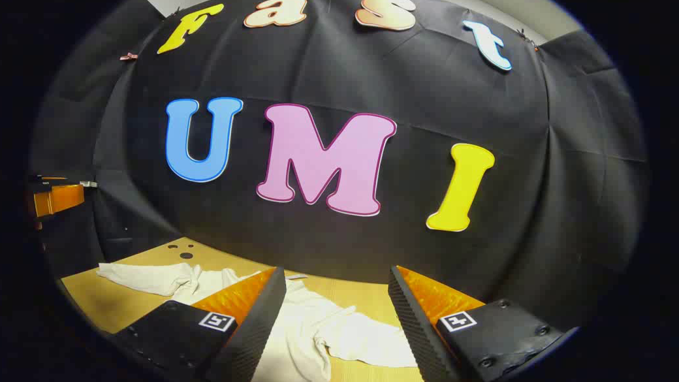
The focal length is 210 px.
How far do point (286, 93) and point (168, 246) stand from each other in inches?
32.25

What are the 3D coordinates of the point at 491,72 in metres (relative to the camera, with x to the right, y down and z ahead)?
(0.502, -0.427, 0.439)

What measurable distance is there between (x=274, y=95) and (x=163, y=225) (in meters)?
0.779

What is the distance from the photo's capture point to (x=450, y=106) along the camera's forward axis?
49.2cm

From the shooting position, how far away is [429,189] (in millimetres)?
568

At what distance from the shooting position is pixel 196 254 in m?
0.649

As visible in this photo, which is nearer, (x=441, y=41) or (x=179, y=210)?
(x=441, y=41)

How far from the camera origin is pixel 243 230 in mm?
661

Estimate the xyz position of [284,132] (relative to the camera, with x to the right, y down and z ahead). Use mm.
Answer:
(-150, -180, 540)

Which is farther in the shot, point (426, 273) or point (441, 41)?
point (426, 273)

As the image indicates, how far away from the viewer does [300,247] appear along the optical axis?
66.6cm

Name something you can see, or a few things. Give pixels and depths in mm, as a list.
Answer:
- garment (311,332): 388 mm

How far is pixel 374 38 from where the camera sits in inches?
17.79

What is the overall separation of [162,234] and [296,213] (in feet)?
2.208

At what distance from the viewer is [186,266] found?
20.96 inches

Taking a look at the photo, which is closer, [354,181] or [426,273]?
[354,181]

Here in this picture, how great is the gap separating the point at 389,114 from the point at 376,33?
30.5 centimetres

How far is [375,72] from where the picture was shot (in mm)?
484
